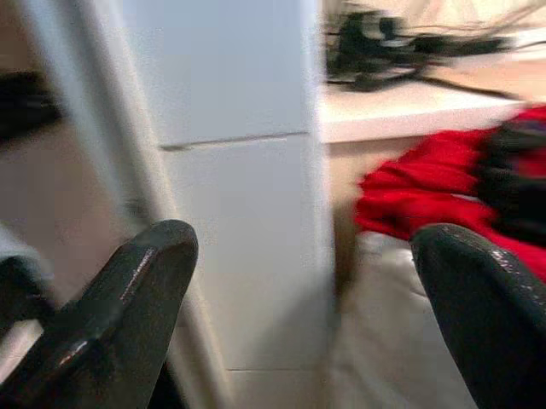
Input: Guess how far the spot at pixel (x=101, y=29) is from the lens.
Output: about 23.0 cm
Input: Guess how far the spot at pixel (x=516, y=327) is from the lens.
Output: about 6.2 cm
Input: Guess how far the spot at pixel (x=121, y=142) is from the lens.
Output: about 27.1 cm
Input: Guess how far the spot at pixel (x=453, y=342) is from the lens.
Output: about 8.3 cm
Input: Guess how far the spot at pixel (x=474, y=375) is from the lens.
Output: about 7.5 cm
Input: Guess how far the spot at pixel (x=134, y=64) is from the lens.
Output: about 24.7 cm
Input: distance from camera to the spot at pixel (x=188, y=200)?
Output: about 30.7 cm
